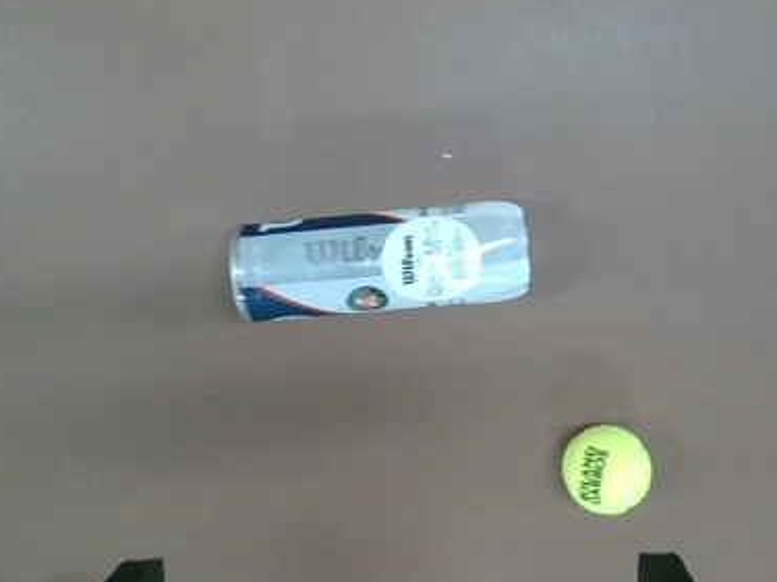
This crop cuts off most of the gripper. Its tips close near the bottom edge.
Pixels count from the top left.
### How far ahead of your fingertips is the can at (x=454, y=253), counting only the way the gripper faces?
Approximately 41.4 cm

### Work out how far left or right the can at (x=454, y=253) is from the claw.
Right: 1.3 cm

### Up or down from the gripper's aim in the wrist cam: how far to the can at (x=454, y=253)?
Up: 2.8 cm

